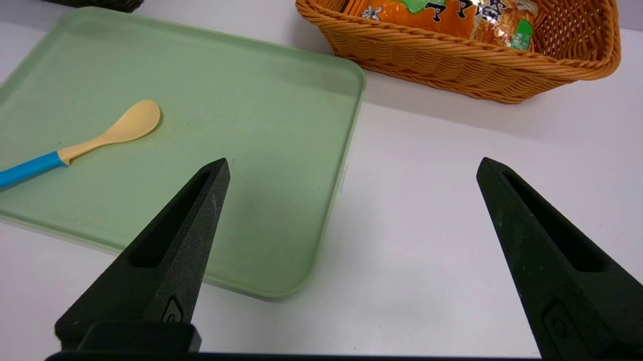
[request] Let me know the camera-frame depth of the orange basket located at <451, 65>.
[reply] 12.7 inches from the camera.
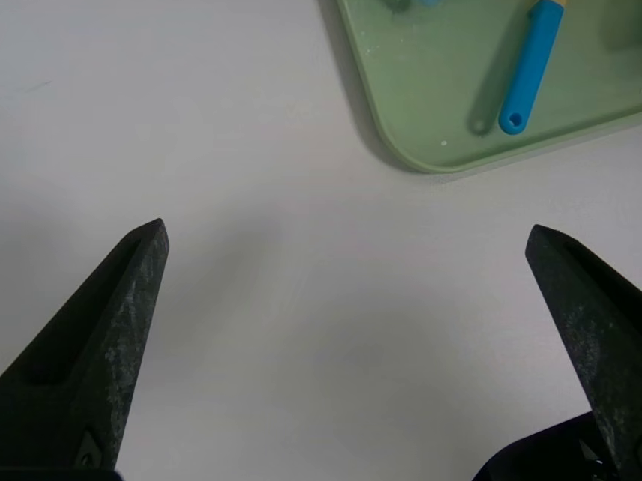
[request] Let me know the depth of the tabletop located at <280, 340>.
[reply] 9.1 inches from the camera.
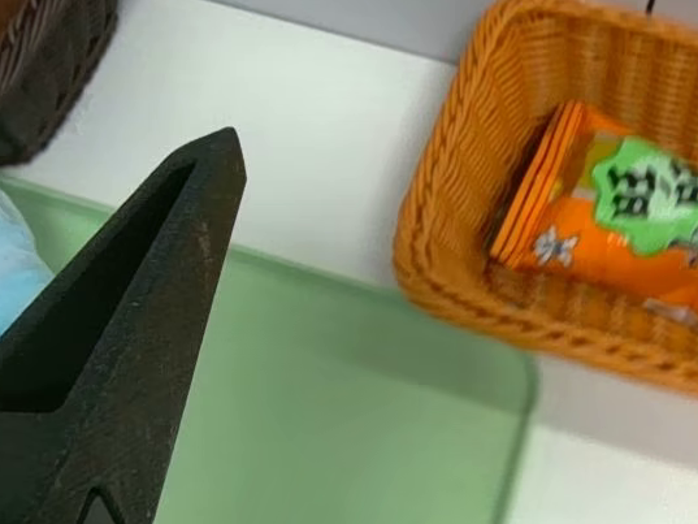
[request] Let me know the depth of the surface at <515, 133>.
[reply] 18.7 inches from the camera.
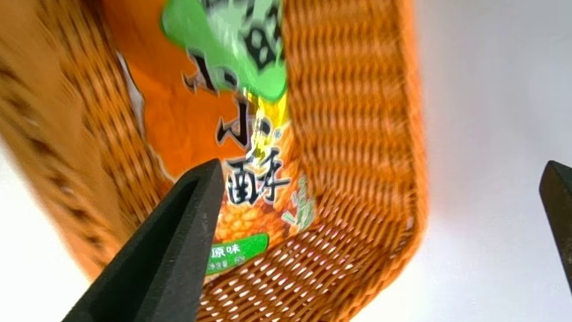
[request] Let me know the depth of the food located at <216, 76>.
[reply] 8.4 inches from the camera.
